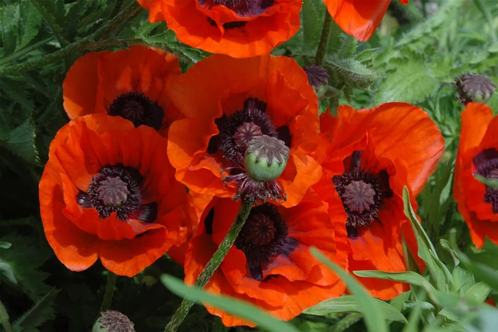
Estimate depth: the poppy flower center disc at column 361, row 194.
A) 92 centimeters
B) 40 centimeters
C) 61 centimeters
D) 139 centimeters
C

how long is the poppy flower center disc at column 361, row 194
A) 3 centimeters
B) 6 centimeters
B

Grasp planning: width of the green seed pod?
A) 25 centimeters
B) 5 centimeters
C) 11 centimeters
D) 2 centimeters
D

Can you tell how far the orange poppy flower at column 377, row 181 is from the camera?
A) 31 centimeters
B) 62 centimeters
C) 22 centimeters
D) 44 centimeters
B

